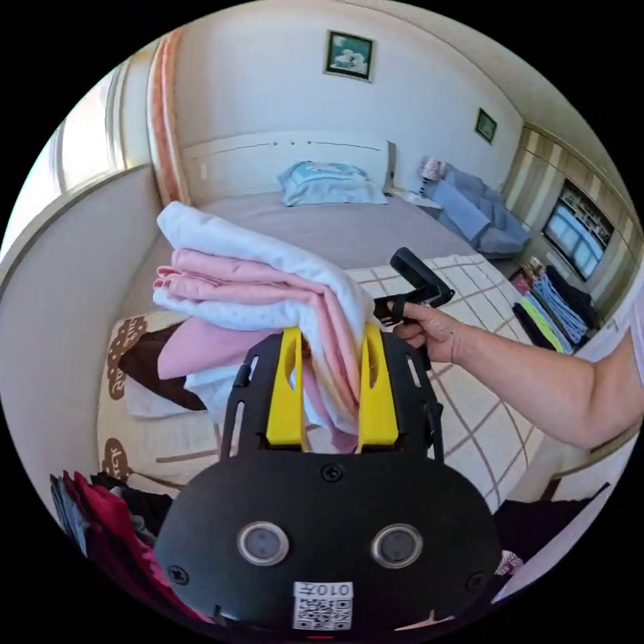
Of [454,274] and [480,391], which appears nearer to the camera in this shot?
[480,391]

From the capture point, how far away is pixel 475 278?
2.373ft

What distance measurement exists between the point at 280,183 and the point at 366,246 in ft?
3.384

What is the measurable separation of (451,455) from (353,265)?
652 millimetres

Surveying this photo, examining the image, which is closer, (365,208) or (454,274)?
(454,274)

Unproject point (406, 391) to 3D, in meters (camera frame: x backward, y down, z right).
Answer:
(-0.077, 0.028, 0.037)

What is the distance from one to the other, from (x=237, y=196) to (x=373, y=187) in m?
1.043

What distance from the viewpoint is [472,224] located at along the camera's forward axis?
1.306 m

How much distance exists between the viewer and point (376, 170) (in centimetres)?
132.9

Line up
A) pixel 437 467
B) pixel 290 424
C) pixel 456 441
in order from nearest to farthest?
pixel 437 467 → pixel 290 424 → pixel 456 441

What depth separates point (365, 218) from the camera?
964 millimetres

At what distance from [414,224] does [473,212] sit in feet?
3.276

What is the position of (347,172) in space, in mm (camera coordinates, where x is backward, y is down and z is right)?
(-1138, -1183, 181)

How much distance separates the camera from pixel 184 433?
297 mm

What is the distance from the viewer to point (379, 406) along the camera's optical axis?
0.234 ft

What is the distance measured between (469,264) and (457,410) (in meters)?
0.822

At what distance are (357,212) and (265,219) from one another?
0.546 meters

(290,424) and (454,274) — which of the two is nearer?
(290,424)

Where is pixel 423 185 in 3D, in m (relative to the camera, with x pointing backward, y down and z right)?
(-1.545, -1.575, 1.101)

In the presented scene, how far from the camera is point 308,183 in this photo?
102.0 centimetres

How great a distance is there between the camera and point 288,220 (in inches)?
34.39

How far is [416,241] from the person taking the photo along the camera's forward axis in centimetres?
85.4

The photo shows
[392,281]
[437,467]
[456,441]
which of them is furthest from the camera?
[392,281]
